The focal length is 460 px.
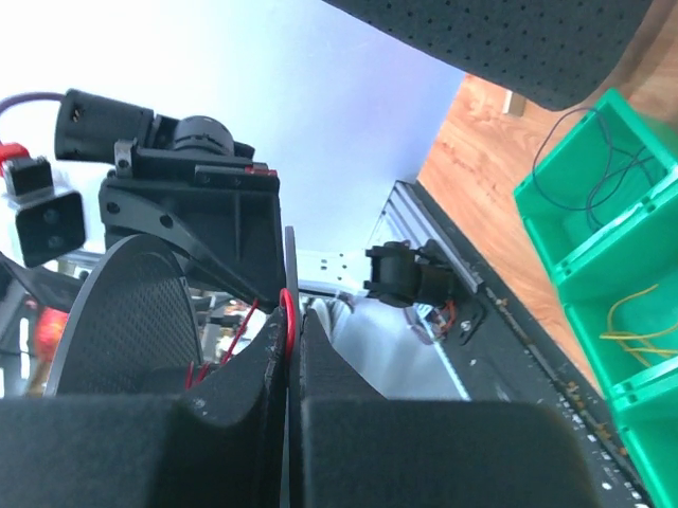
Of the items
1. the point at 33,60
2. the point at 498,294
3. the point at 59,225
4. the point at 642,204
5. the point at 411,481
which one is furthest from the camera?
the point at 33,60

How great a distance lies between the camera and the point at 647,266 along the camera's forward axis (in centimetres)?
42.8

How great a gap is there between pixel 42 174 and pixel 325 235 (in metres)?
0.763

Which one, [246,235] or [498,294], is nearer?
[246,235]

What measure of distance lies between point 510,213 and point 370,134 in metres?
0.356

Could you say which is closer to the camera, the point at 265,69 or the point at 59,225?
the point at 59,225

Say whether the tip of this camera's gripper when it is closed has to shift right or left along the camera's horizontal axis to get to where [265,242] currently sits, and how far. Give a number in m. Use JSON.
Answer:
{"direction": "left", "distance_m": 0.028}

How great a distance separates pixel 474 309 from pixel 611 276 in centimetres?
24.4

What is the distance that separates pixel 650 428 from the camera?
1.272ft

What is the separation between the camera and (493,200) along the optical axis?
67.4cm

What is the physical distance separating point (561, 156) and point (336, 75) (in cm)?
46.4

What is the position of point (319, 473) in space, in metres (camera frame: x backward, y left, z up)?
(-0.030, 0.001, -0.014)

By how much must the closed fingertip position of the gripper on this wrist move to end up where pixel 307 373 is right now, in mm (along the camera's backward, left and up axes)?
(62, -7, -4)

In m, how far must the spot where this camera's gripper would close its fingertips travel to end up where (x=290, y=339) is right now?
0.041

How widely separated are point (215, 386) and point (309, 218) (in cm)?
89.4

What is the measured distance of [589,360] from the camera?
44.0cm

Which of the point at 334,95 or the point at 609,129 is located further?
the point at 334,95

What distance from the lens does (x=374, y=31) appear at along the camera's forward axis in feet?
2.571

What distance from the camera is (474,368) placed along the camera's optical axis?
2.115 ft

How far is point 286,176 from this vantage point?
90.0cm

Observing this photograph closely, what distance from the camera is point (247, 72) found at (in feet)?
2.535

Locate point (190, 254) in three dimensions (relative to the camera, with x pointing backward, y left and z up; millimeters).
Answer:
(-249, 83, 0)

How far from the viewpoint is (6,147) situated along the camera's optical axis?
0.815 feet

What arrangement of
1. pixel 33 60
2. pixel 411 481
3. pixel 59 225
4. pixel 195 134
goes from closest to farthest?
pixel 411 481
pixel 59 225
pixel 195 134
pixel 33 60

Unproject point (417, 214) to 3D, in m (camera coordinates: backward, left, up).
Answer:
(-0.858, -0.146, 0.074)

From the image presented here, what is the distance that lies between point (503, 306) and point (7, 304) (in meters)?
4.688

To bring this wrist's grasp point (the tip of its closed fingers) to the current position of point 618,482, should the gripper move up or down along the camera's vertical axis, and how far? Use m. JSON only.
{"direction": "down", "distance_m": 0.197}
